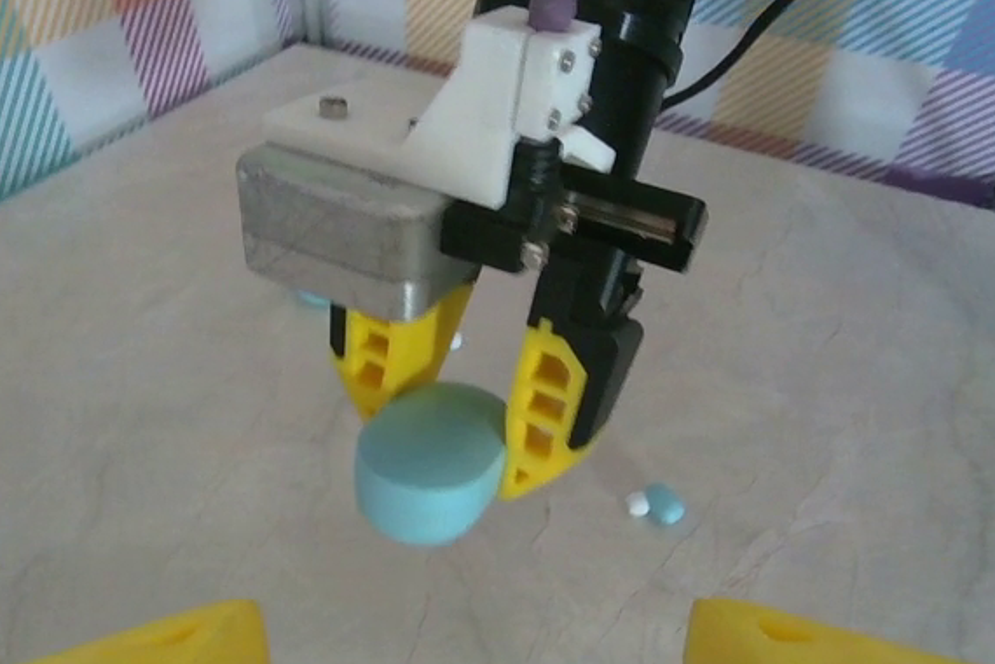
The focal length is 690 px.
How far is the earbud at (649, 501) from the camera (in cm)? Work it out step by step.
Real size ≈ 2.7 cm
Endpoints: (630, 496), (685, 511)
Size in the image = √((685 - 630)² + (511 - 496)²) = 57 px
Depth = focal length · real size / size in the image = 690 · 2.7 / 57 = 32.7 cm
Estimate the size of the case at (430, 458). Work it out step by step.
Real size ≈ 5.0 cm
Endpoints: (430, 385), (430, 546)
Size in the image = 546 - 385 = 161 px
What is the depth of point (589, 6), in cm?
17.2
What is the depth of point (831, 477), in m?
0.362
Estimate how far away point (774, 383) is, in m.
0.411
